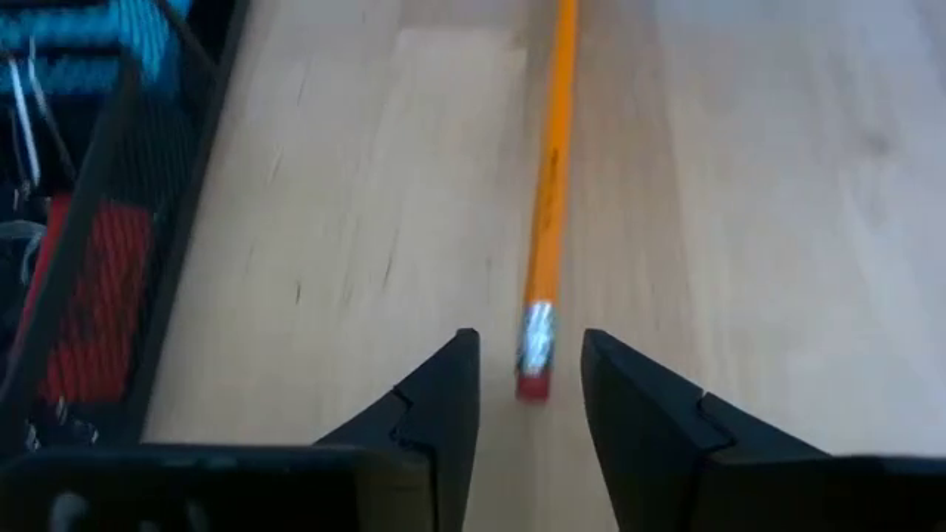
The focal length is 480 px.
Prompt: Give the depth of the orange pencil at (537,342) relative to the camera. [inches] A rough figure will do.
Response: 5

